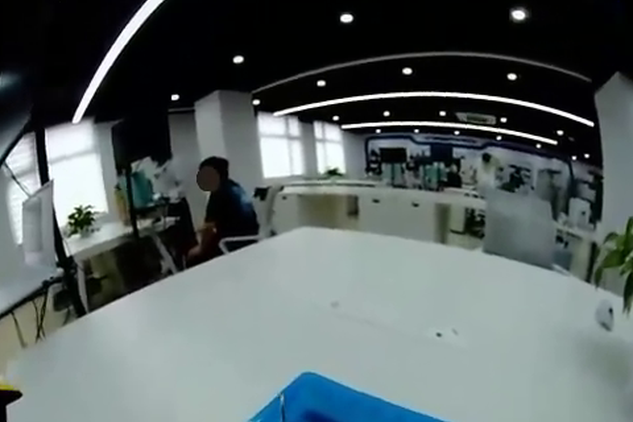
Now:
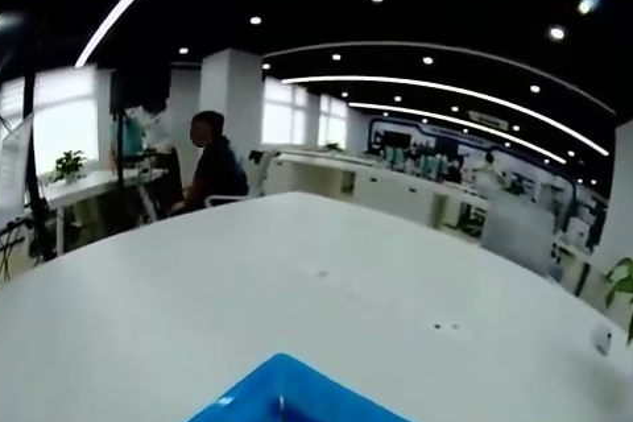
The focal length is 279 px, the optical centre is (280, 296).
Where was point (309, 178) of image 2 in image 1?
[315, 208]
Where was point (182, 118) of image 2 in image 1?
[185, 162]
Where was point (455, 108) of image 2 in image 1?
[443, 113]
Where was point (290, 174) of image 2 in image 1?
[296, 207]
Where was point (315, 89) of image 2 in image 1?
[307, 117]
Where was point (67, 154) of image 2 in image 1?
[78, 209]
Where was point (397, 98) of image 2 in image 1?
[386, 113]
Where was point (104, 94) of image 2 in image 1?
[107, 147]
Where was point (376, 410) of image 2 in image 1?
[382, 406]
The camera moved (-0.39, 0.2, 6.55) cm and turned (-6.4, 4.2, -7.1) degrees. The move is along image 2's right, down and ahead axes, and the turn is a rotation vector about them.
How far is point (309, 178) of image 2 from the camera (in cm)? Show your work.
In image 1: (315, 208)
Lens distortion: too large to triangulate
Depth ≈ 298.9 cm
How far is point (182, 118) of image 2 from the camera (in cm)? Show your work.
In image 1: (185, 162)
Lens distortion: too large to triangulate
Depth ≈ 353.3 cm
